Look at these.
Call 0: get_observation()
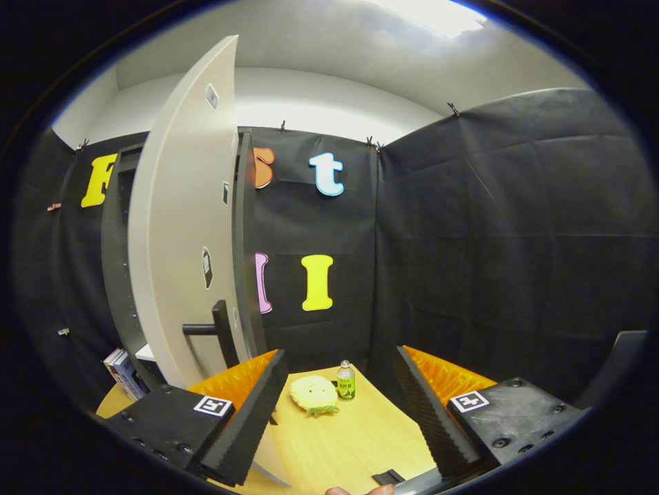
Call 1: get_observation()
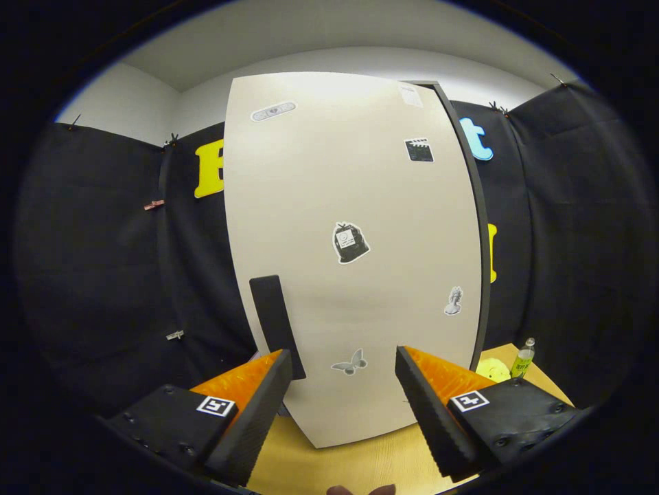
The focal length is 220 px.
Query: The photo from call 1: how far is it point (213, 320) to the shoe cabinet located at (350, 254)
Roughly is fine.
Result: Approximately 83 centimetres
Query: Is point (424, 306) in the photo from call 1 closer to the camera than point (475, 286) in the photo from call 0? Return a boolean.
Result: True
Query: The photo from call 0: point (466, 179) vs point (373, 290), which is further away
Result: Point (373, 290)
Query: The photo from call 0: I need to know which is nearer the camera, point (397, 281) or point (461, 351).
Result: Point (461, 351)
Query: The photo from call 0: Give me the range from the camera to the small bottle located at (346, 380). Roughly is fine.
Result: Approximately 61 centimetres
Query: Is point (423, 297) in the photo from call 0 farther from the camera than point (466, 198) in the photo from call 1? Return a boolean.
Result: True
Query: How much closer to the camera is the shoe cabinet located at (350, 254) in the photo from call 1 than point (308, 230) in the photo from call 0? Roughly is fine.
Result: 75 centimetres
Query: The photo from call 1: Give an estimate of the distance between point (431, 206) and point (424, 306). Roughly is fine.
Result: Approximately 15 centimetres
